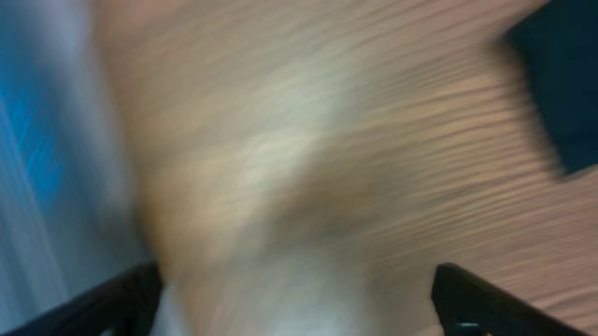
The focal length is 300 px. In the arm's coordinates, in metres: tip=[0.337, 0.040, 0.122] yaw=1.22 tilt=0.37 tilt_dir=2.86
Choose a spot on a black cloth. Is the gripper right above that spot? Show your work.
Black cloth: at (553, 38)
Where the gripper would land: (301, 204)
Error right in the picture ≈ 0.175 m
Error up in the picture ≈ 0.119 m
Picture right, in the arm's axes = (cos(yaw), sin(yaw)) = (cos(1.22), sin(1.22)) = (0.344, 0.939)
Picture up, in the arm's axes = (-sin(yaw), cos(yaw)) = (-0.939, 0.344)
Move = error right × picture right + error up × picture up = 0.175 × (0.344, 0.939) + 0.119 × (-0.939, 0.344) = (-0.052, 0.205) m
Goal = tip + move = (0.337, 0.040) + (-0.052, 0.205) = (0.285, 0.245) m
Distance to move = √((-0.052)² + 0.205²) = 0.211 m
Lined up (within 0.02 m)? 0.211 ≥ 0.02, so no
